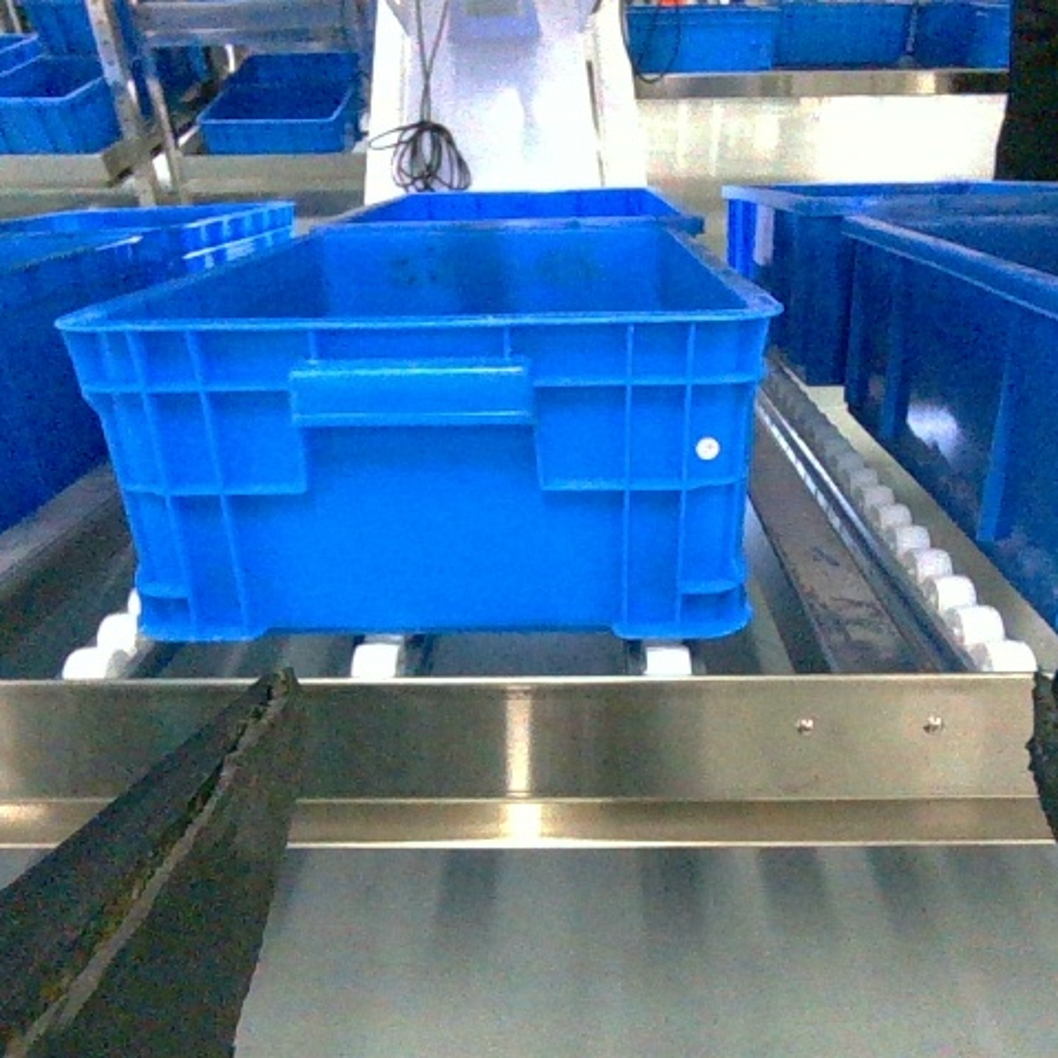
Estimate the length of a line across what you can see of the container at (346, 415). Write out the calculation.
Actual size ≈ 29.6 cm
Edges: (100, 417), (754, 414)
Apparent size = √((754 - 100)² + (417 - 414)²) = 654 px
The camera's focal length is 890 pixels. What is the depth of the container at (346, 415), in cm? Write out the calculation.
Distance = focal length · actual size / apparent size = 890 · 29.6 / 654 = 40.3 cm
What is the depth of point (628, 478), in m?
0.40
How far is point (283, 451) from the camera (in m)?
0.40
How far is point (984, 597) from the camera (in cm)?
54.9
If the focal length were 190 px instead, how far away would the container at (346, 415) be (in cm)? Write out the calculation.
Distance = focal length · actual size / apparent size = 190 · 29.6 / 654 = 8.6 cm
